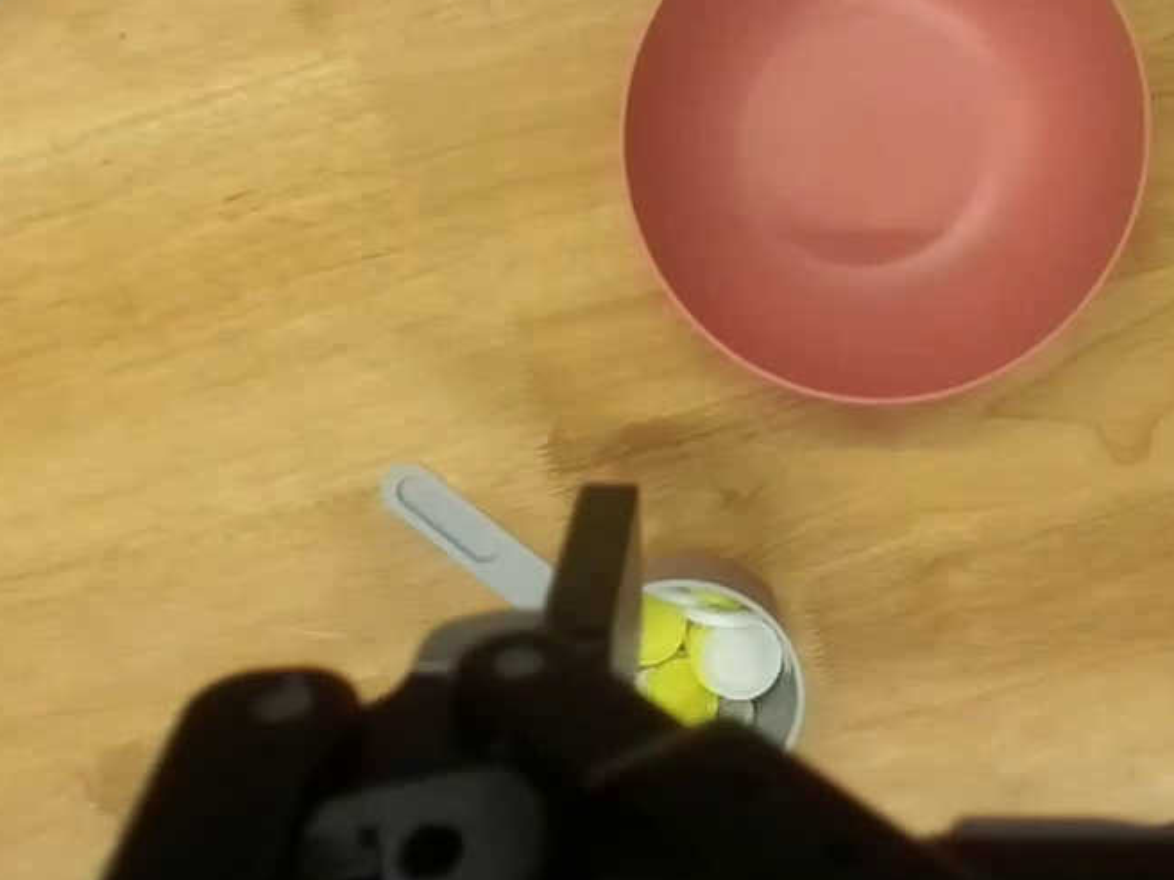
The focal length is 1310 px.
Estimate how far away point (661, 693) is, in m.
0.486
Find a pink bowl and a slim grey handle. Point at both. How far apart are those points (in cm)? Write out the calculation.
Pink bowl: at (888, 88), depth ≈ 47.1 cm
Slim grey handle: at (426, 503), depth ≈ 44.4 cm
Gap across the image ≈ 21.6 cm
Depth gap = 47.1 - 44.4 = 2.7 cm
Total distance = √(gap across the image² + depth gap²) = √(21.6² + 2.7²) = 21.8 cm
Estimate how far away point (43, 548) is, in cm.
49.6
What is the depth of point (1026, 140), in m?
0.469
